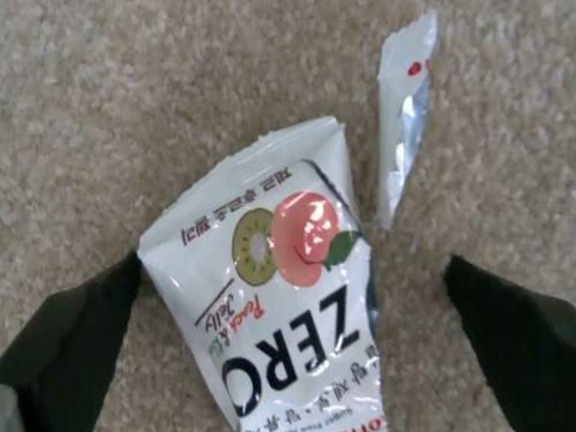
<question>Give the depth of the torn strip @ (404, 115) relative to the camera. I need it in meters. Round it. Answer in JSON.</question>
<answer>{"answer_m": 0.11}</answer>
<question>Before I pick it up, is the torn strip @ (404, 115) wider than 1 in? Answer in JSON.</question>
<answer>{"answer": false}</answer>
